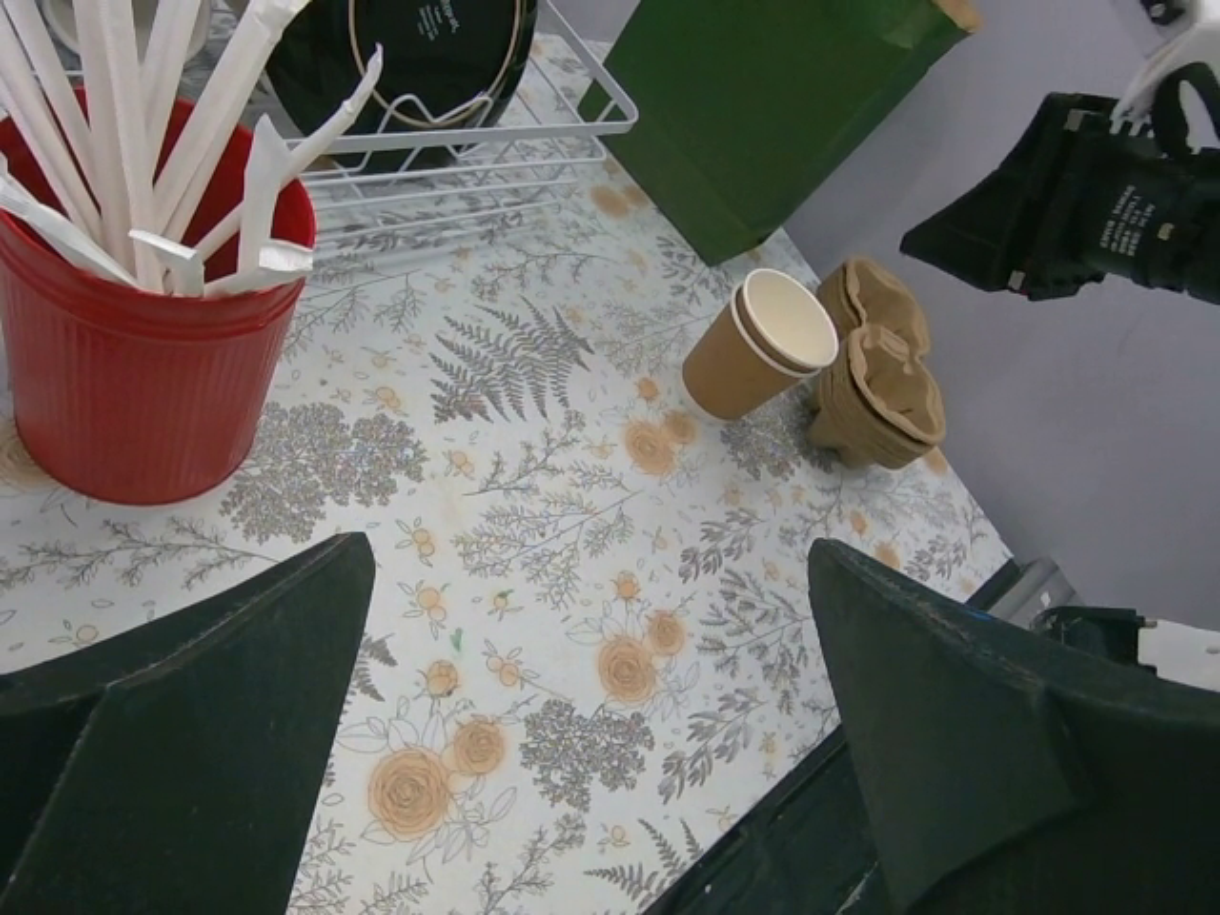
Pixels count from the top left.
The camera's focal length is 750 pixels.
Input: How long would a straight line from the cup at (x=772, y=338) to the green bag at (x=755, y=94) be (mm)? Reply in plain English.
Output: Measured in 3D, the distance from the cup at (x=772, y=338) to the green bag at (x=755, y=94) is 247 mm.
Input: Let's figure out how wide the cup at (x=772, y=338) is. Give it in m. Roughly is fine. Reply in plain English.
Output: To fit around the cup at (x=772, y=338), the fingers should spread 0.08 m.
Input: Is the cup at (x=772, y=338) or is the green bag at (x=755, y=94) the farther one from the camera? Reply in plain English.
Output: In terms of distance to the camera, between the cup at (x=772, y=338) and the green bag at (x=755, y=94) the larger belongs to the green bag.
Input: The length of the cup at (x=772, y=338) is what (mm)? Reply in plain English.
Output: The physical length of the cup at (x=772, y=338) comes to roughly 118 mm.
